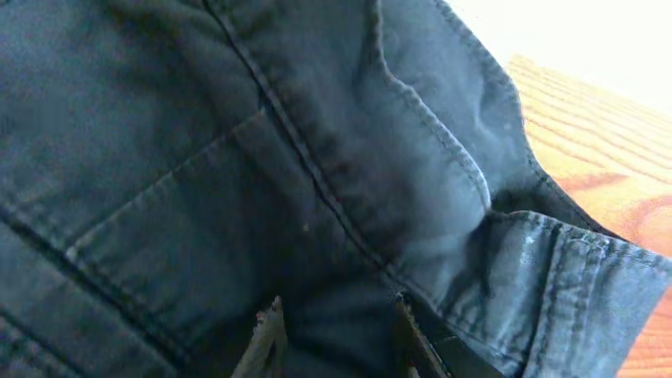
Quick sanity check: is the navy fabric at pixel (314, 158) closer than 4 centimetres to the end effector tips? (Y/N)
N
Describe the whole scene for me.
A dark, bluish-black piece of clothing with visible stitched seams fills most of the view. It lies on a wooden surface with visible grain, which shows at the right, and the top right corner is bright white. Two dark gripper tips poke in at the bottom edge.
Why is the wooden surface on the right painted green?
It isn't green; the wood is an orange-brown colour with visible grain.
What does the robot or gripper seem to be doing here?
It seems to be handling a dark garment, perhaps to fold or straighten it.
